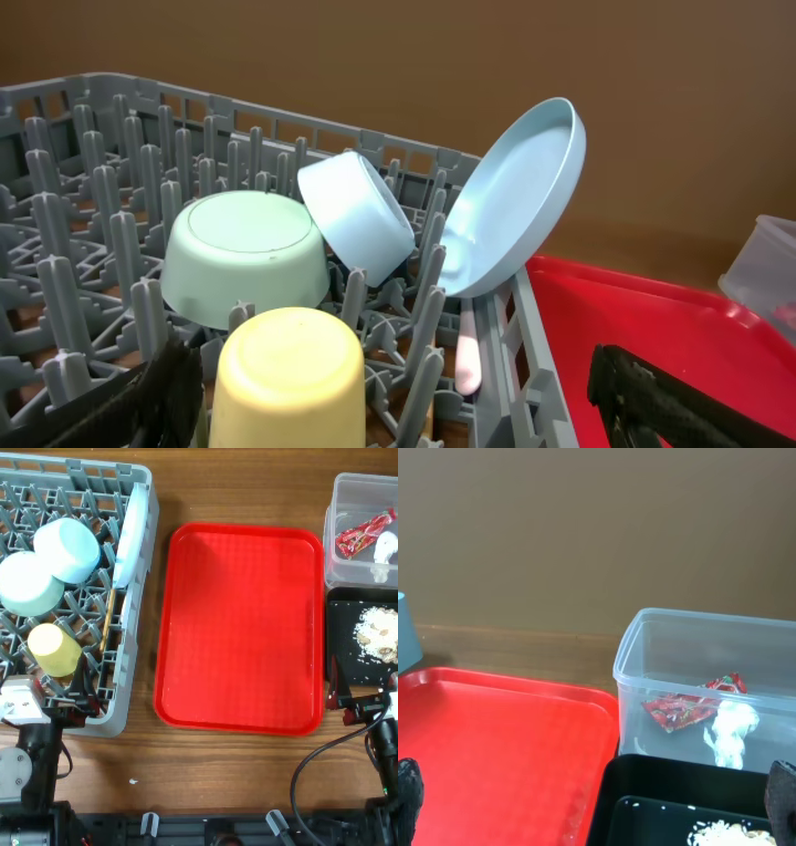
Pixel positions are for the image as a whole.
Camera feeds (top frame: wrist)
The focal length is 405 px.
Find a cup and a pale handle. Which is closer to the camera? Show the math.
Cup: at (289, 378), depth ≈ 14.9 cm
Pale handle: at (469, 363), depth ≈ 29.0 cm
Depths: 14.9 < 29.0
Closer to the camera: cup
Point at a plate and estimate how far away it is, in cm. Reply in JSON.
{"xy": [516, 200], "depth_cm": 35.0}
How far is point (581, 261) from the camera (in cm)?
52.1
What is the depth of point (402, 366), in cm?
29.3
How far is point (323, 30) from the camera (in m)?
0.524
